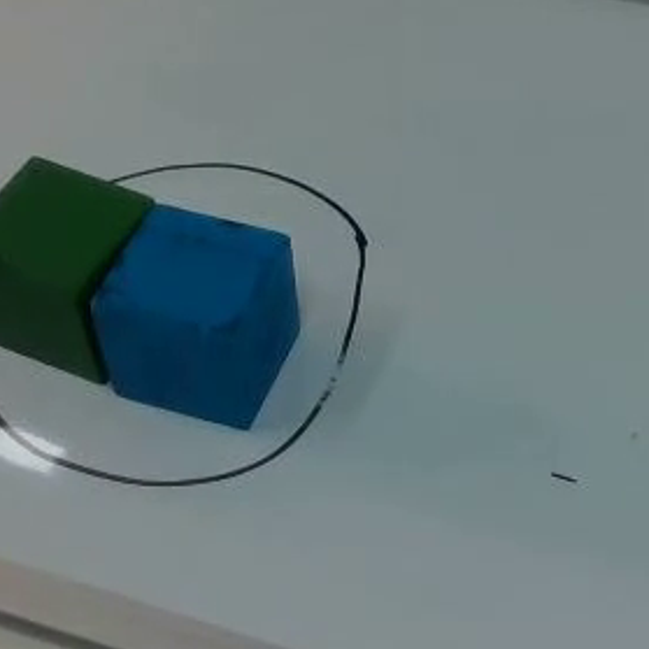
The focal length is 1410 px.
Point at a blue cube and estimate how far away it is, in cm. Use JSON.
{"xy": [194, 303], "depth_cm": 45.2}
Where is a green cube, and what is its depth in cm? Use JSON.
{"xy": [33, 254], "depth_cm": 46.8}
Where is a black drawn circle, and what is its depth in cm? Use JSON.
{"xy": [8, 429], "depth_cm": 48.7}
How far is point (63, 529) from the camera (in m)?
0.460
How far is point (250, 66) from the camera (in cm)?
61.8
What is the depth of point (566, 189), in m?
0.568
